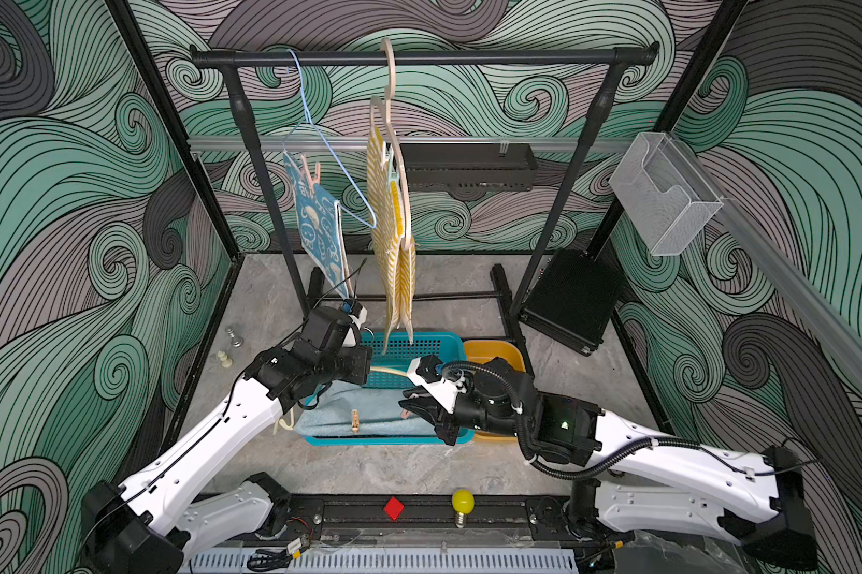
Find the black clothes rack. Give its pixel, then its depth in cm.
(517, 299), 97.6 cm
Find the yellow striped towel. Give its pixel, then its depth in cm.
(397, 263), 63.2 cm
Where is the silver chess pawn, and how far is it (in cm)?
(237, 341), 100.4 cm
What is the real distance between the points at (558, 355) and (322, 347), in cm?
69.5
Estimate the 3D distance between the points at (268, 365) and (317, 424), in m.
0.313
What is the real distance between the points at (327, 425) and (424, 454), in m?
0.231
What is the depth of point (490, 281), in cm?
116.3
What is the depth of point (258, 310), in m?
1.089
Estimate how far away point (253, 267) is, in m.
1.204
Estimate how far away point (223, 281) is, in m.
1.219
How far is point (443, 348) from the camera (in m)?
0.935
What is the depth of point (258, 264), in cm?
121.3
